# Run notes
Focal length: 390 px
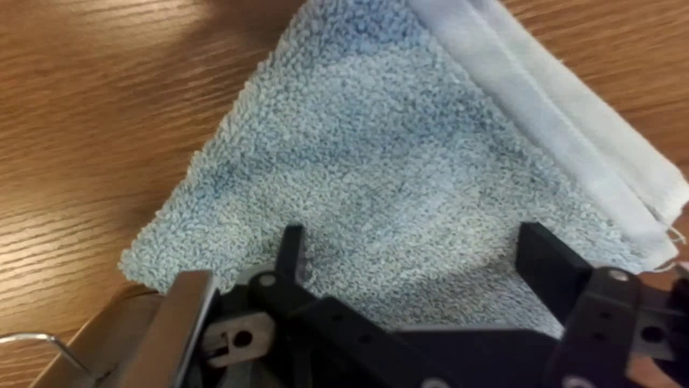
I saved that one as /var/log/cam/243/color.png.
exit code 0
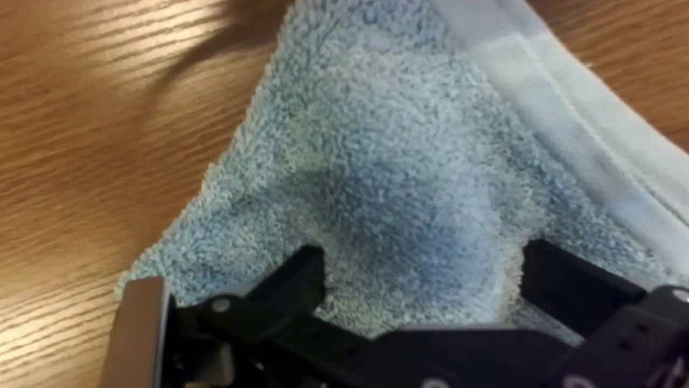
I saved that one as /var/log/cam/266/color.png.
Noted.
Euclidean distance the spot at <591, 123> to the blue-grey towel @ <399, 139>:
7.2 cm.
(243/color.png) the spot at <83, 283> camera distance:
19.4 cm.
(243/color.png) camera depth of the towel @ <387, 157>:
16.0 cm.
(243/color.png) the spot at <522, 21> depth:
15.8 cm.
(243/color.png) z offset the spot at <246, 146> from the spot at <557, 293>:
2.2 cm.
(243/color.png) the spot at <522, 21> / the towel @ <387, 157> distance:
7.6 cm.
